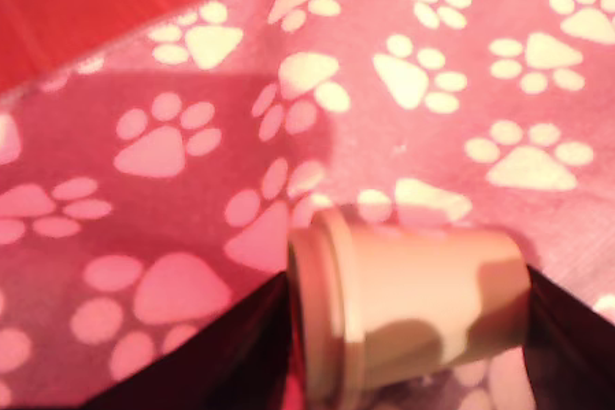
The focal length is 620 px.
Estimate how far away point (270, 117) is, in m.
0.193
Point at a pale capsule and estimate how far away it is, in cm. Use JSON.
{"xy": [408, 310], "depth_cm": 10.3}
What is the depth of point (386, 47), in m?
0.213
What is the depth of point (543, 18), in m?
0.227
